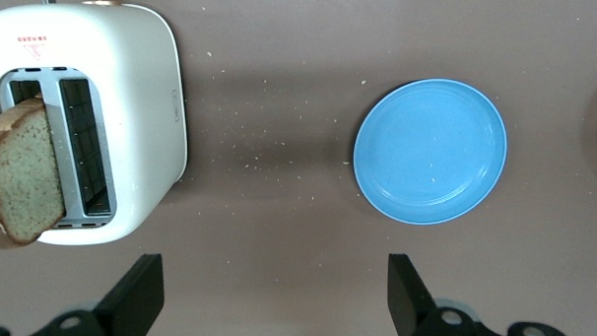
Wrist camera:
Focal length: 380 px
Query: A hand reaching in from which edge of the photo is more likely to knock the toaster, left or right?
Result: left
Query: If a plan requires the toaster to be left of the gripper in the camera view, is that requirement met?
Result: yes
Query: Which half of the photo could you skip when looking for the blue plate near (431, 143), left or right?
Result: left
